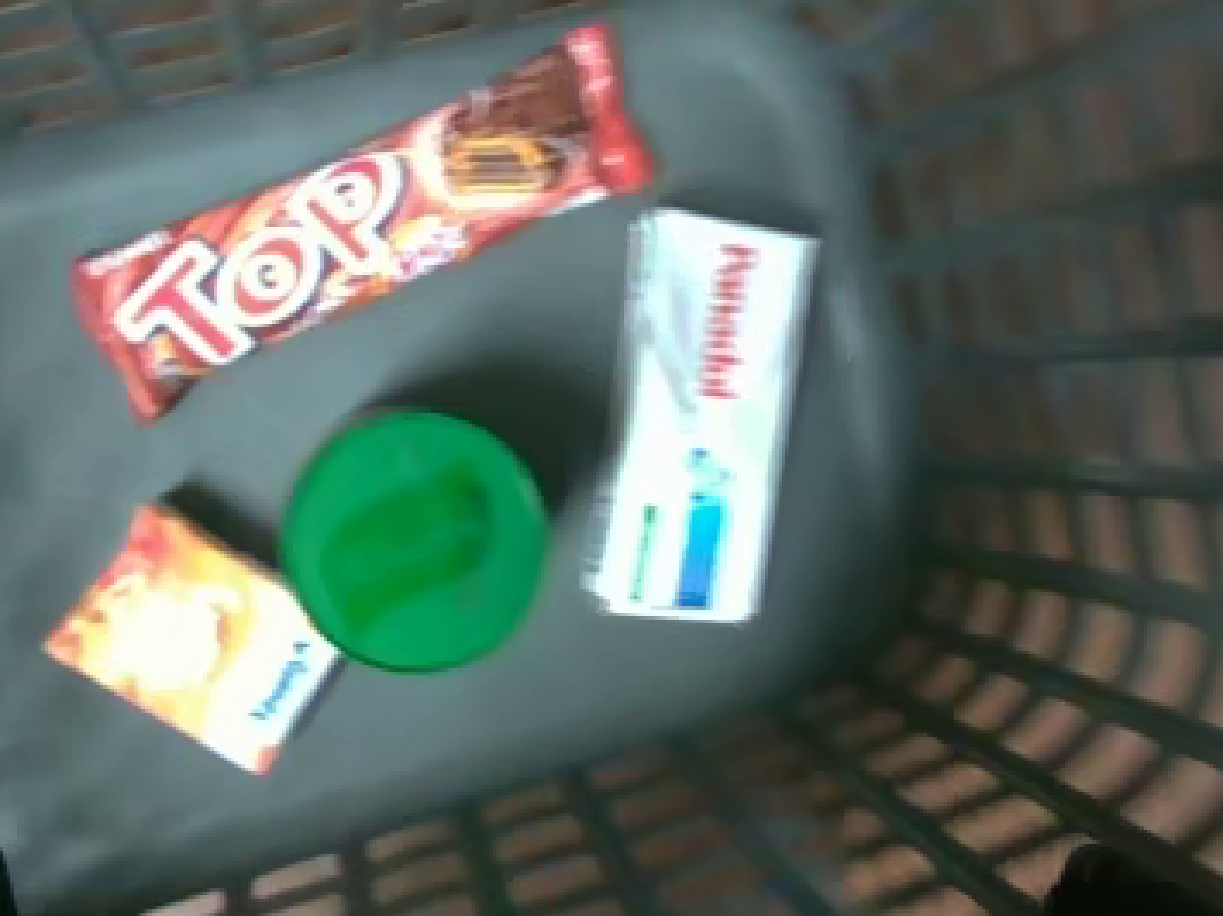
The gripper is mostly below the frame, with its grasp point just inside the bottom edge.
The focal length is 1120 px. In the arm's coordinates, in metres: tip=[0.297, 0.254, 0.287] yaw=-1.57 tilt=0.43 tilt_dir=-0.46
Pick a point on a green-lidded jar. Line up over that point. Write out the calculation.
Green-lidded jar: pixel (418, 525)
Where the gripper would land: (371, 589)
Gap right in the picture ~ 0.011 m
Gap up in the picture ~ 0.015 m
Picture right, in the arm's axes = (cos(yaw), sin(yaw)) = (cos(-1.57), sin(-1.57)) = (0.001, -1.000)
Picture up, in the arm's axes = (-sin(yaw), cos(yaw)) = (1.000, 0.001)
Move = gap right * picture right + gap up * picture up = 0.011 * (0.001, -1.000) + 0.015 * (1.000, 0.001) = (0.015, -0.011) m
Goal = tip + move = (0.297, 0.254) + (0.015, -0.011) = (0.312, 0.243) m
Distance to move = sqrt(0.015**2 + (-0.011)**2) = 0.019 m
Lined up already (within 0.02 m)? 0.019 < 0.02, so yes
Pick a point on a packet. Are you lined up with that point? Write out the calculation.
Packet: pixel (287, 256)
Where the gripper would land: (371, 589)
Gap right in the picture ~ -0.021 m
Gap up in the picture ~ 0.090 m
Picture right, in the arm's axes = (cos(yaw), sin(yaw)) = (cos(-1.57), sin(-1.57)) = (0.001, -1.000)
Picture up, in the arm's axes = (-sin(yaw), cos(yaw)) = (1.000, 0.001)
Move = gap right * picture right + gap up * picture up = -0.021 * (0.001, -1.000) + 0.090 * (1.000, 0.001) = (0.090, 0.021) m
Goal = tip + move = (0.297, 0.254) + (0.090, 0.021) = (0.387, 0.275) m
Distance to move = sqrt(0.090**2 + 0.021**2) = 0.092 m
Lined up (within 0.02 m)? 0.092 >= 0.02, so no
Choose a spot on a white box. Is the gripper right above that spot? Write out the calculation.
White box: pixel (714, 270)
Where the gripper would land: (371, 589)
Gap right in the picture ~ 0.109 m
Gap up in the picture ~ 0.089 m
Picture right, in the arm's axes = (cos(yaw), sin(yaw)) = (cos(-1.57), sin(-1.57)) = (0.001, -1.000)
Picture up, in the arm's axes = (-sin(yaw), cos(yaw)) = (1.000, 0.001)
Move = gap right * picture right + gap up * picture up = 0.109 * (0.001, -1.000) + 0.089 * (1.000, 0.001) = (0.089, -0.109) m
Goal = tip + move = (0.297, 0.254) + (0.089, -0.109) = (0.386, 0.145) m
Distance to move = sqrt(0.089**2 + (-0.109)**2) = 0.141 m
Lined up (within 0.02 m)? 0.141 >= 0.02, so no
